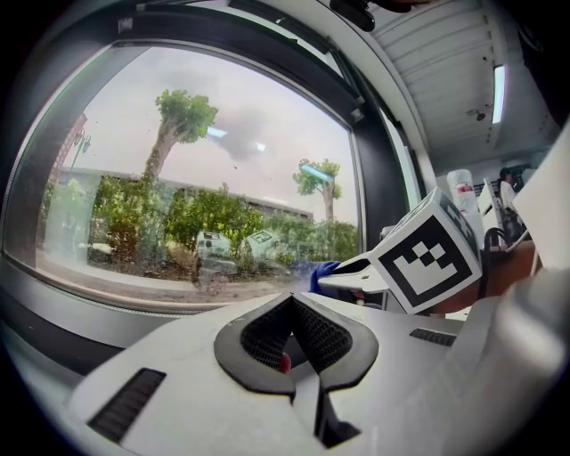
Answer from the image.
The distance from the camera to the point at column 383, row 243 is 8.7 cm.
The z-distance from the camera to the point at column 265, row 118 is 26.6 cm.
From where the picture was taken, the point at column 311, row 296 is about 9.8 cm away.
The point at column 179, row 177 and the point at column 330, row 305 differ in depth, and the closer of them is the point at column 330, row 305.
